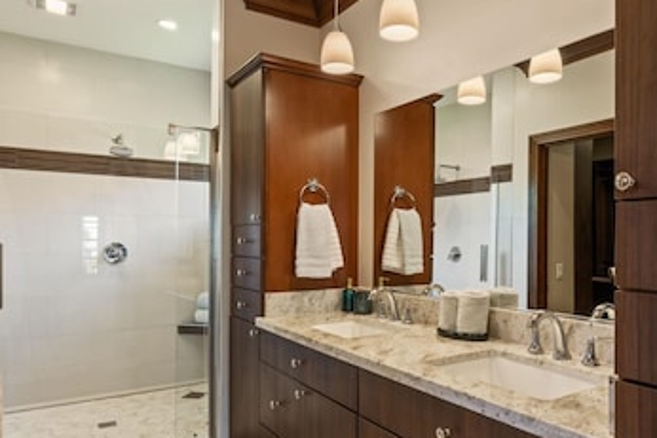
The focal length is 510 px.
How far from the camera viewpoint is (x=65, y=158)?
13.2 feet

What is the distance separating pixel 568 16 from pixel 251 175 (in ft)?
5.44

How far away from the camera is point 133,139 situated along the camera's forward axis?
13.7 feet

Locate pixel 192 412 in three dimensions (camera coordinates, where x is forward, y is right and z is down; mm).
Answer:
(3183, -802, 1185)

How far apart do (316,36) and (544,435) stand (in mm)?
2692

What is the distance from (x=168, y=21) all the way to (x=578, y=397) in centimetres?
341

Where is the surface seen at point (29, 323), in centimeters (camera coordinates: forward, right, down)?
(391, -209, 75)

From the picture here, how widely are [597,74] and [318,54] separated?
1.93 meters

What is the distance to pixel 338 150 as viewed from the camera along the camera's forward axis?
108 inches

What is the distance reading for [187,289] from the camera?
143 inches

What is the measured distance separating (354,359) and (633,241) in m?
1.00

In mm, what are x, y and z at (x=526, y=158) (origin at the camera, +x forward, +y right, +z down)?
(1785, 731, -221)

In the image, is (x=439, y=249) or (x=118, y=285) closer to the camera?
(x=439, y=249)

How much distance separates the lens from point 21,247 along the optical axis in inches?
154

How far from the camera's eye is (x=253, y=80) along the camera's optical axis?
8.76 feet

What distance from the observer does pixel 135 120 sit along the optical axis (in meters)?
4.31

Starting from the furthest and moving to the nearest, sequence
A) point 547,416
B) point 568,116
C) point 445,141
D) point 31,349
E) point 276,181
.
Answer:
point 31,349 > point 276,181 > point 445,141 > point 568,116 > point 547,416

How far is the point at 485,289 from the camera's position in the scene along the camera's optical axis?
6.35ft

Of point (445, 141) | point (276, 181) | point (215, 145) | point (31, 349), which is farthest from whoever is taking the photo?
point (31, 349)

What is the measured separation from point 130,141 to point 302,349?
2.80m

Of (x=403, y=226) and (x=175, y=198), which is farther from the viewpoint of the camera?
(x=175, y=198)

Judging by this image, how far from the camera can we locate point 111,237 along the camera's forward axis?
416 centimetres

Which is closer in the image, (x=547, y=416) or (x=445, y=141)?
(x=547, y=416)
